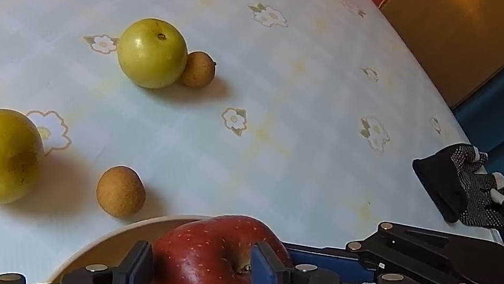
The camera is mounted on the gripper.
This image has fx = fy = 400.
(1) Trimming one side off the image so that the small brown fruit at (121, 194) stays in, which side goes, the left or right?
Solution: right
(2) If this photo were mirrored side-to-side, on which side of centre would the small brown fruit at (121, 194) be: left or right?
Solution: right
